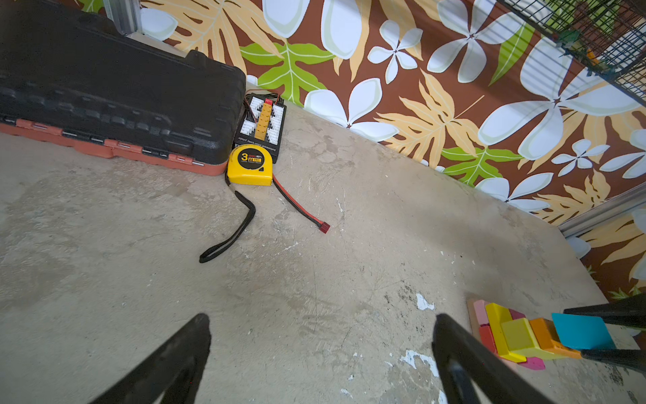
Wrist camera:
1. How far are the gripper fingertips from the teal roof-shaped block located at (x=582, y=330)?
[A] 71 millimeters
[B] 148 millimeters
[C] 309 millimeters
C
